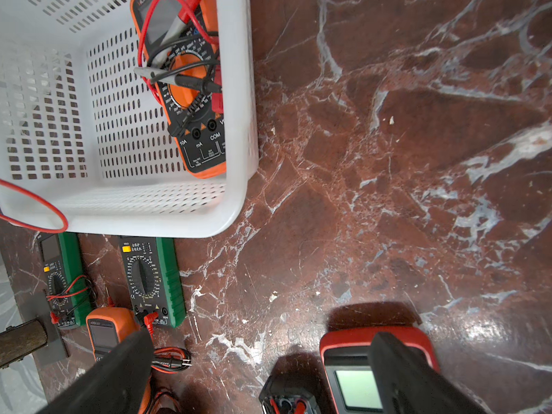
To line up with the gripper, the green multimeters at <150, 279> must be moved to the right in this image.
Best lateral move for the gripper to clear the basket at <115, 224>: right.
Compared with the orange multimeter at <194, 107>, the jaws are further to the right in the image.
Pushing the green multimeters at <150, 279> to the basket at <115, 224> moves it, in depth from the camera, closer
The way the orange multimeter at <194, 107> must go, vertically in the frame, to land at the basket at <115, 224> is down.
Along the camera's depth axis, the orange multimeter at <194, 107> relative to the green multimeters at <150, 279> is closer.
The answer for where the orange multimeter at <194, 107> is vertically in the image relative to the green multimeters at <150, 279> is up.
